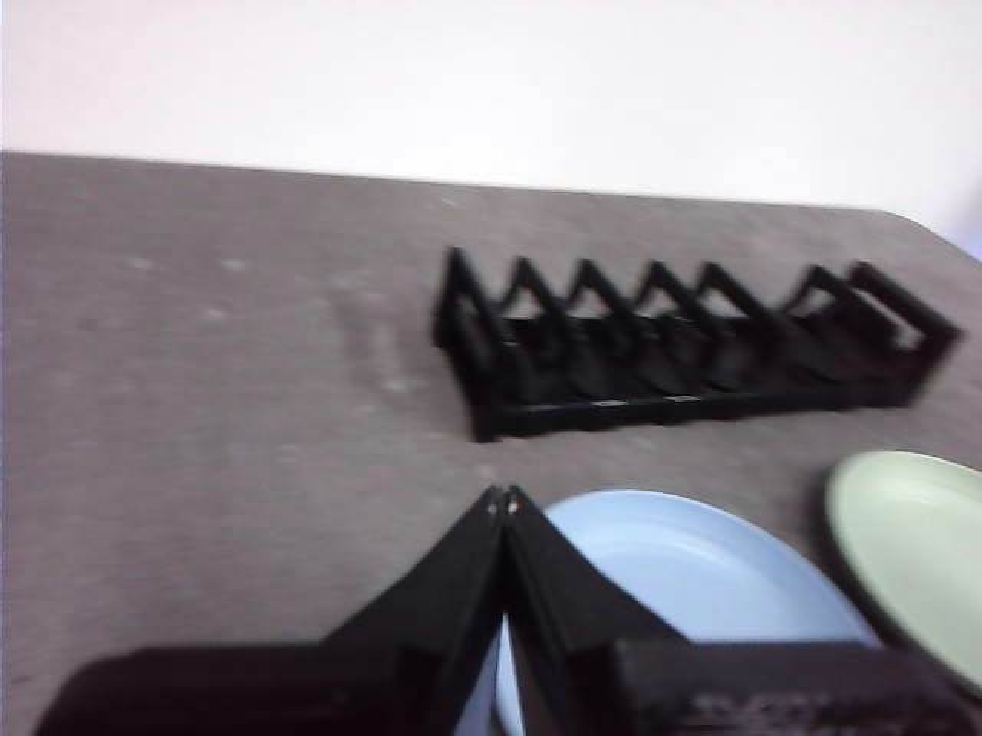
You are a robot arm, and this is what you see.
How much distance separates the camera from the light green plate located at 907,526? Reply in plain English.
Estimated at 46.2 cm.
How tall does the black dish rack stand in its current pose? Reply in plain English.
It stands 7.6 cm high.
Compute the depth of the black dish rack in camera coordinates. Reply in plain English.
The depth is 48.3 cm.
